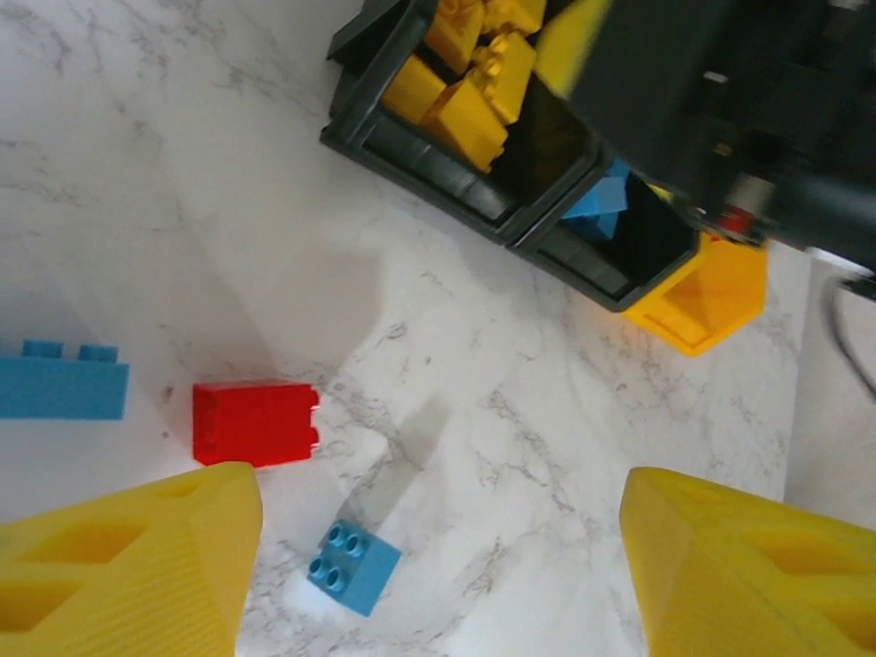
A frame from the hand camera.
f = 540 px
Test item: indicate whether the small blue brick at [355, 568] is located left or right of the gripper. For alignment with the small blue brick at [355, 568], the direction of travel is left.
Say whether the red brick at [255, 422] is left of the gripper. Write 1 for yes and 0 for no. 1
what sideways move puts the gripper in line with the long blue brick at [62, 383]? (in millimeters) The arm's lateral step to align the jaws with the long blue brick at [62, 383] is 119 millimeters left.
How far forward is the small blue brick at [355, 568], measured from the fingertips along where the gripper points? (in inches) The forward distance from the fingertips along the gripper's pointing direction to the small blue brick at [355, 568] is 3.3 inches.
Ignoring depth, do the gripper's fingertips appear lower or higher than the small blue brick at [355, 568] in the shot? In the shot, the gripper's fingertips appear higher than the small blue brick at [355, 568].
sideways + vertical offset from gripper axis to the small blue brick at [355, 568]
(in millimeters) The in-plane displacement from the gripper axis to the small blue brick at [355, 568] amounts to 38 millimeters left and 136 millimeters down.
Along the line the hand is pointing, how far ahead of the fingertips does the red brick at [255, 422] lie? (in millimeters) In the gripper's forward direction, the gap from the tips to the red brick at [255, 422] measures 91 millimeters.
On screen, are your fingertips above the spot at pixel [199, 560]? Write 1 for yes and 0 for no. 1.
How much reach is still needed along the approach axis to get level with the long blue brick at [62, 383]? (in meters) Looking down the gripper's axis, the fingertips are behind the long blue brick at [62, 383] by 0.065 meters.
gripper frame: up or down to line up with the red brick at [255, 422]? For pointing at the red brick at [255, 422], the required vertical shift in the gripper frame is down.
